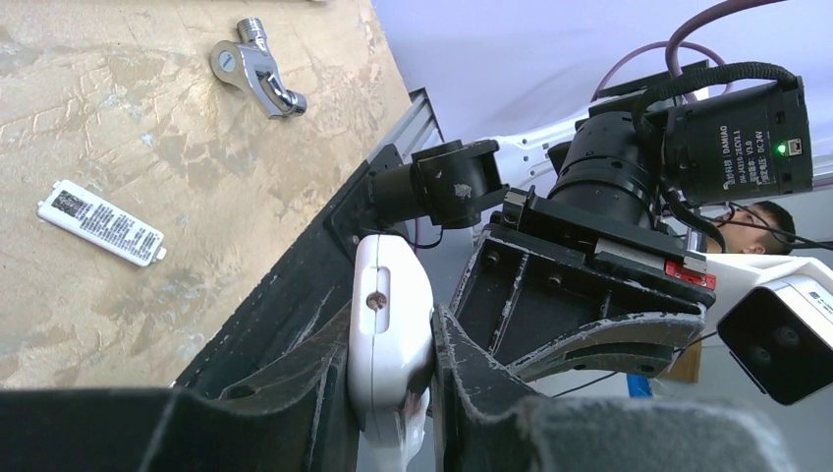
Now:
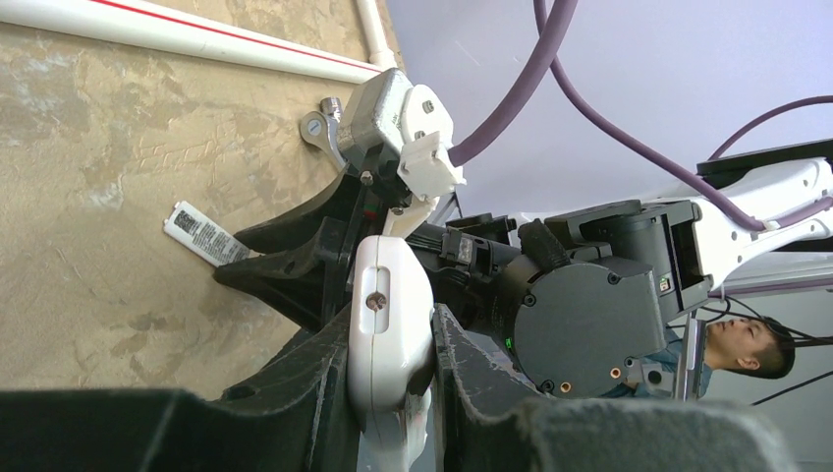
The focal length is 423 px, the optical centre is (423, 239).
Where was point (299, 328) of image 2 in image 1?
[240, 302]
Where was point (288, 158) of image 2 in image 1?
[198, 105]
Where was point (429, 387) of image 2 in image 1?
moved
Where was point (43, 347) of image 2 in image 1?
out of view
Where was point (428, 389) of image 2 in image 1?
moved
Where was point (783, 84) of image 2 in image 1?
out of view
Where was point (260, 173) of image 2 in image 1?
[159, 130]
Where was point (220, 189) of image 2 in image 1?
[100, 159]
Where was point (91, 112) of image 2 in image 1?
out of view
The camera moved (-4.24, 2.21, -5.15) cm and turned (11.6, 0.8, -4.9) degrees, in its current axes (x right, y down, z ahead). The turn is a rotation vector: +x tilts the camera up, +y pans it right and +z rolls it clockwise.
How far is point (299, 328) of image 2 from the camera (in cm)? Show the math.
Match in image 1: (240, 302)
Lens distortion: small
Without the rotation = (240, 302) rotated by (-11.6, -0.8, 4.9) degrees = (215, 377)
Shift in x = 215 - 299 = -84 px
Pixels from centre = 215 - 423 = -208 px
Depth = (focal length * move right - pixels from centre * move ahead) / shift = (423 * (-4.24) - (-208) * (-5.15)) / (-84) = (-1793.52 - 1071.2) / (-84) = -2864.72 / (-84) = 34.1 cm
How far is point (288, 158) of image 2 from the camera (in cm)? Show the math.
Match in image 1: (198, 105)
Lens distortion: small
Without the rotation = (198, 105) rotated by (-11.6, -0.8, 4.9) degrees = (209, 176)
Shift in x = 209 - 288 = -79 px
Pixels from centre = 209 - 423 = -214 px
Depth = (focal length * move right - pixels from centre * move ahead) / shift = (423 * (-4.24) - (-214) * (-5.15)) / (-79) = (-1793.52 - 1102.1) / (-79) = -2895.62 / (-79) = 36.7 cm
